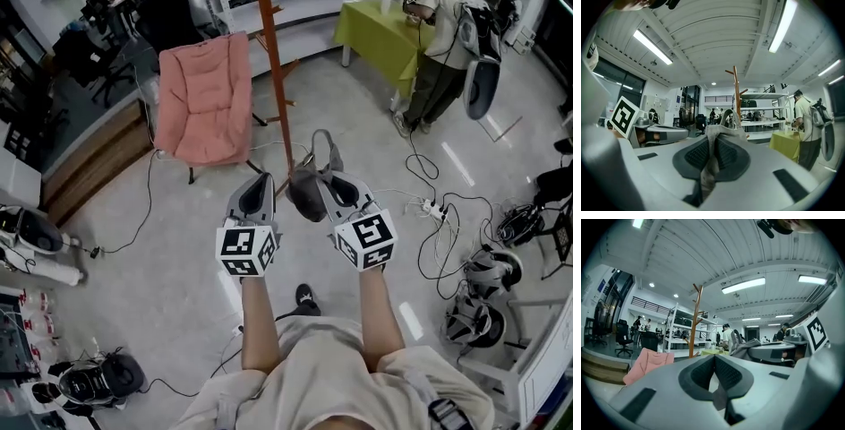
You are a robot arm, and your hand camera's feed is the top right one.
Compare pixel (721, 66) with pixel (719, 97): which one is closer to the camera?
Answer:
pixel (721, 66)
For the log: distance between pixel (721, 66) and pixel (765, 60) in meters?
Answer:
1.44
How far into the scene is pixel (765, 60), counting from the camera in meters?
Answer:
1.34
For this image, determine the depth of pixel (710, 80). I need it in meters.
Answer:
2.37
